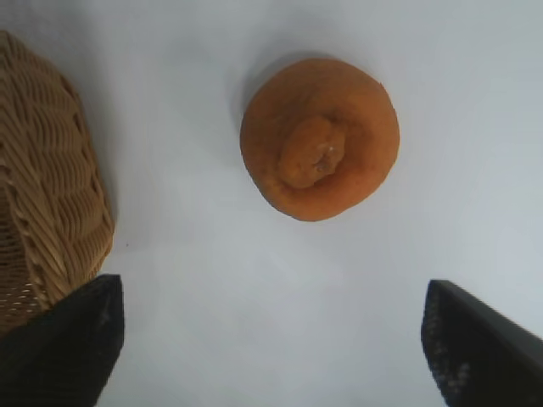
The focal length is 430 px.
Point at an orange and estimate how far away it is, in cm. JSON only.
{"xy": [320, 138], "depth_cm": 19.3}
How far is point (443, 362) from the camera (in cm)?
11.1
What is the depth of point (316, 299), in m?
0.28
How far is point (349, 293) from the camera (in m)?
0.27
